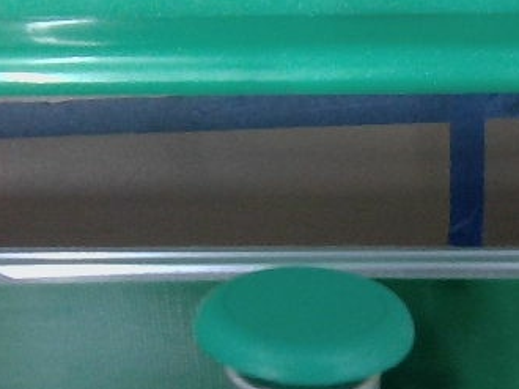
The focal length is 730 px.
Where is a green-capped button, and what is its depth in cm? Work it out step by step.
Location: (290, 326)
Opposite edges: (194, 326), (412, 326)
Size in pixels = 412 - 194 = 218 px
Physical size ≈ 3.9 cm
Depth = focal length * physical size / size in pixels = 730 * 3.9 / 218 = 13.1 cm
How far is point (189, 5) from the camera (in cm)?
19.9
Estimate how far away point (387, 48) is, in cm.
18.3
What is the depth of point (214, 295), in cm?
13.7
